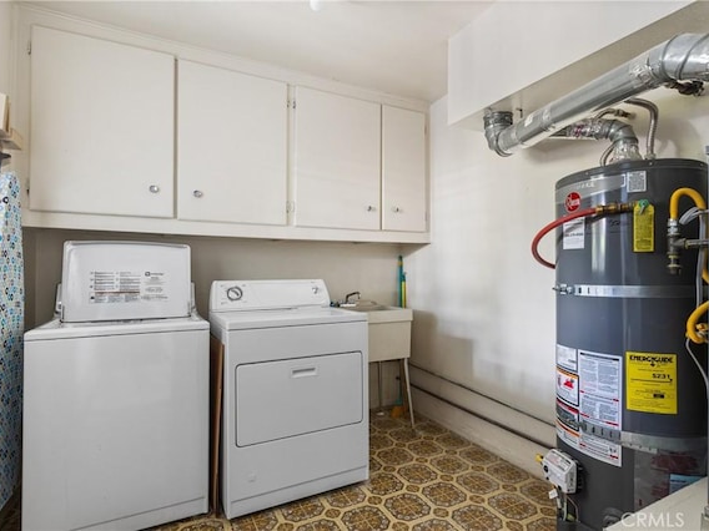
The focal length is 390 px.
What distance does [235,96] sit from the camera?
2276 millimetres

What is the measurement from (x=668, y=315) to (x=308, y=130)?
81.5 inches

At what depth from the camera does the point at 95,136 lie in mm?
1949

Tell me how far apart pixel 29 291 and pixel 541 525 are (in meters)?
2.84

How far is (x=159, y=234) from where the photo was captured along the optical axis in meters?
2.34

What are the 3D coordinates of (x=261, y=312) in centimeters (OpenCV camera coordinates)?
(-53, 27, 219)

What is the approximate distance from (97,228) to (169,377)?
0.87 metres

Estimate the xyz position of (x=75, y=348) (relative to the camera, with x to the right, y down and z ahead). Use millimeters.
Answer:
(-1138, 338, 1571)

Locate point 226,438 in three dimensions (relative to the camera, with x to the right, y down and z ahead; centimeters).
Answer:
(-58, 79, 176)

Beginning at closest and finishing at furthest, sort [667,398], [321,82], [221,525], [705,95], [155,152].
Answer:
[667,398], [705,95], [221,525], [155,152], [321,82]

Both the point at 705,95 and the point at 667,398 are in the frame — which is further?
the point at 705,95

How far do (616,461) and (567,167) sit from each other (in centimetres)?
135

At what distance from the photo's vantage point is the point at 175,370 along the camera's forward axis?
1.74 metres

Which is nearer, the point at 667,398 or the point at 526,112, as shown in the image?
the point at 667,398

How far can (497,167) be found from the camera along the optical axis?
240cm

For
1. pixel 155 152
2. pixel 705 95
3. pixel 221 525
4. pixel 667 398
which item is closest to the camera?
pixel 667 398

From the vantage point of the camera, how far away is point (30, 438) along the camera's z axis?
1509 mm

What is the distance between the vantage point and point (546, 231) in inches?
59.1

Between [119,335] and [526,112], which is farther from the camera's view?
[526,112]

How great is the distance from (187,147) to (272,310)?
1.03 metres

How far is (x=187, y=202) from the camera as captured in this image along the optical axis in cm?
216

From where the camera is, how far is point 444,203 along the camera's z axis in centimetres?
286

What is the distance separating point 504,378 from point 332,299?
1.33 meters
